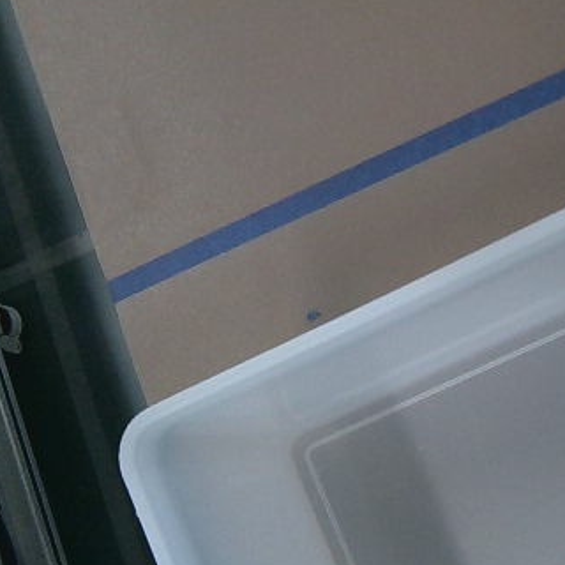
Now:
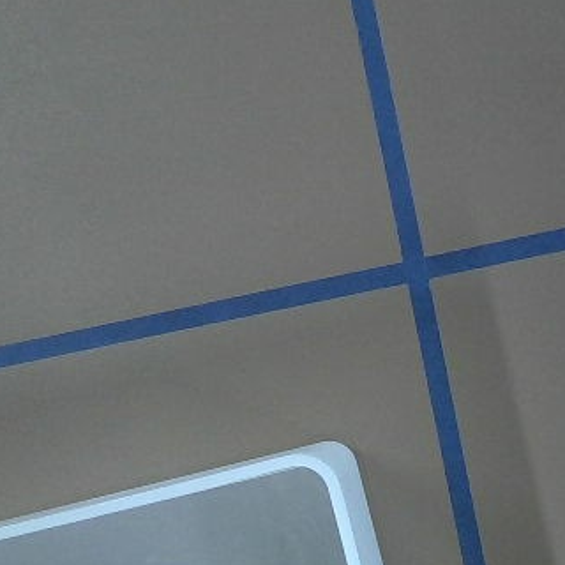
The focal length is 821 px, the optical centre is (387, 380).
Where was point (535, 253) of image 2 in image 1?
out of view
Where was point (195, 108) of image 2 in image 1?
out of view
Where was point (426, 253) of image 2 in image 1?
out of view
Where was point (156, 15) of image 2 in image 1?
out of view
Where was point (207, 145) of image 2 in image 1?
out of view
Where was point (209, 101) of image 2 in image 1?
out of view
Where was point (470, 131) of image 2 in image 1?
out of view
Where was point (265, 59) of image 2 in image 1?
out of view
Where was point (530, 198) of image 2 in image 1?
out of view
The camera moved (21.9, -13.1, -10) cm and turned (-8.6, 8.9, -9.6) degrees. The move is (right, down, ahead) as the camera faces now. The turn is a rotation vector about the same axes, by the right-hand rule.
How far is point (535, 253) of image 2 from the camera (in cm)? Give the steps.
Match in image 1: out of view, so can't triangulate
Depth by eye ≈ 36.4 cm
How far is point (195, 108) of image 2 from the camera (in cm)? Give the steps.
Match in image 1: out of view, so can't triangulate
Depth by eye ≈ 37.1 cm
